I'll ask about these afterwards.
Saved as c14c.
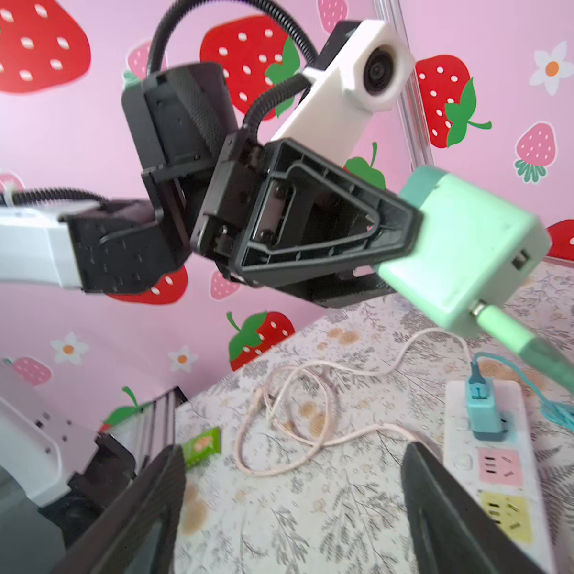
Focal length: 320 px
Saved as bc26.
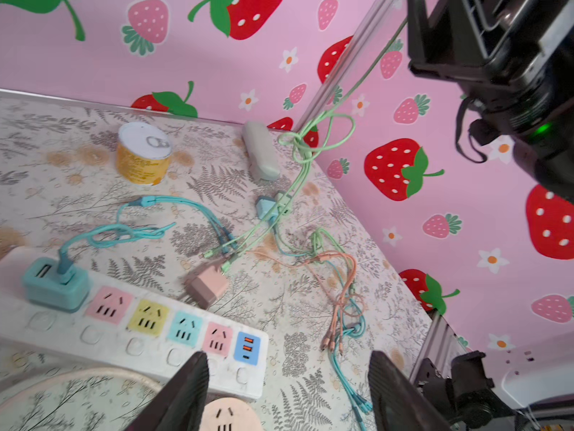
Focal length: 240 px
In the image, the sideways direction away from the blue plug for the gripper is right.
